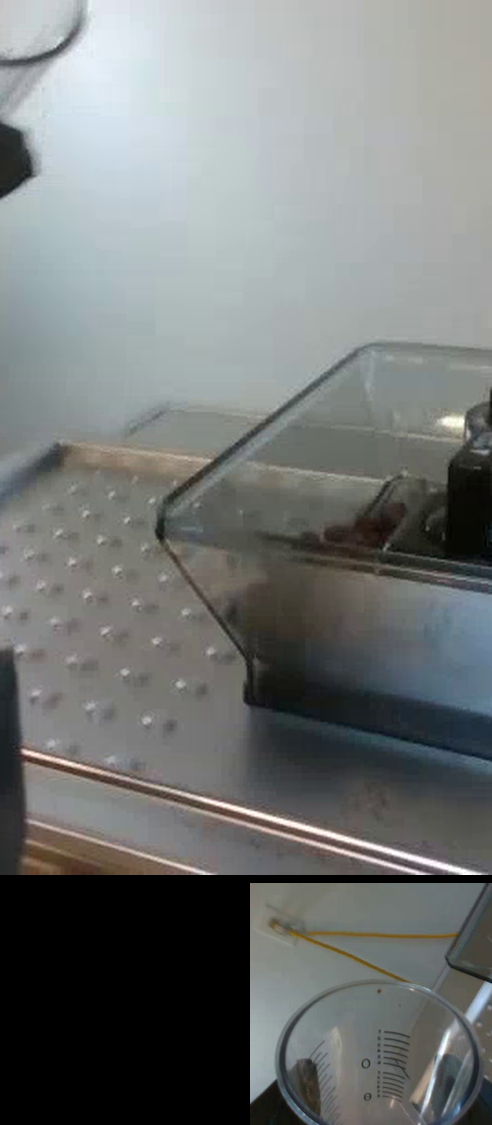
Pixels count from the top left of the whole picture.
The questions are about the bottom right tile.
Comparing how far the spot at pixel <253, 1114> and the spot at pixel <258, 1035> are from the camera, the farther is the spot at pixel <258, 1035>.
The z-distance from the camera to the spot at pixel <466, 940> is 9.6 inches.
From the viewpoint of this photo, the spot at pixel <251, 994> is 35.1 inches away.
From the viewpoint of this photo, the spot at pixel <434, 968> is 41.9 inches away.
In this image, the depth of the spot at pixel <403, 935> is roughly 39.1 inches.
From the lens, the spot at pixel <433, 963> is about 41.5 inches away.
